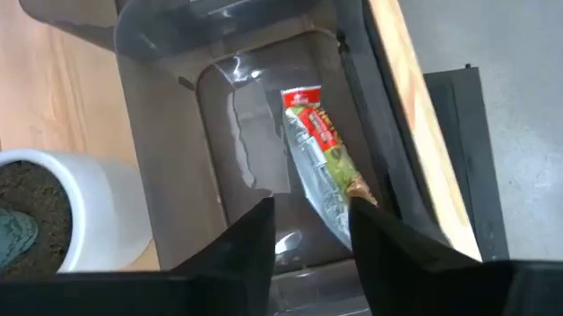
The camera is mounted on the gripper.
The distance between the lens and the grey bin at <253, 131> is 22.9 cm.
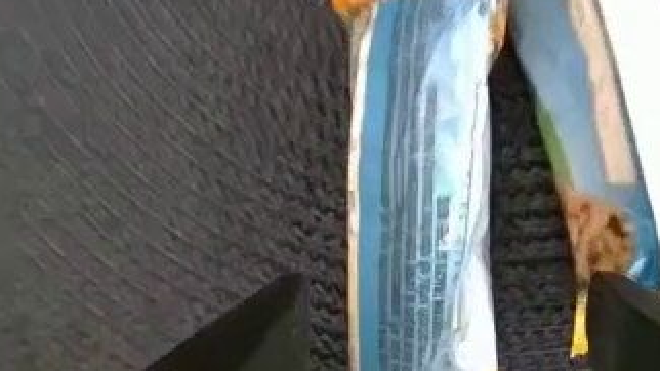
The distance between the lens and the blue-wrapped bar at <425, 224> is 11.6 cm.
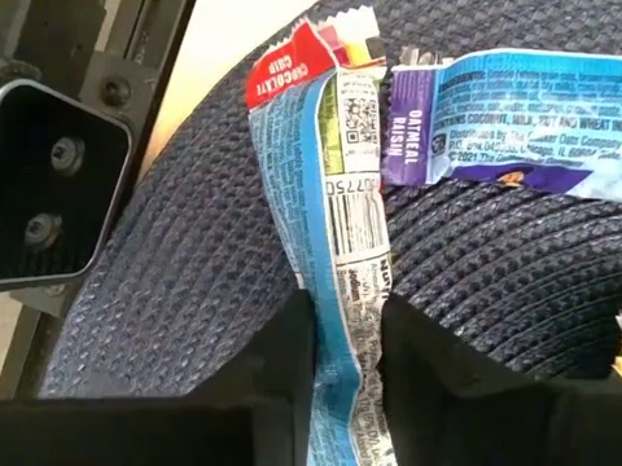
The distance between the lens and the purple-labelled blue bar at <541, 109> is 9.6 cm.
